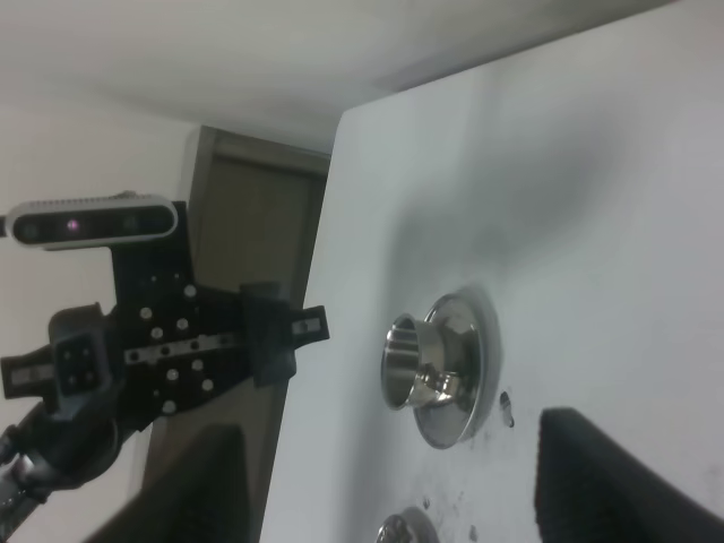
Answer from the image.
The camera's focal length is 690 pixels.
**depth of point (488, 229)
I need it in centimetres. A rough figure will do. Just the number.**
43

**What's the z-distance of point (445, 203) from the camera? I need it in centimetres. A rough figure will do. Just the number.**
50

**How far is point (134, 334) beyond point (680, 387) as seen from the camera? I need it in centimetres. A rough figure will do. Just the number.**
6

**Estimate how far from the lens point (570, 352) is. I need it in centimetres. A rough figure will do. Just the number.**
33

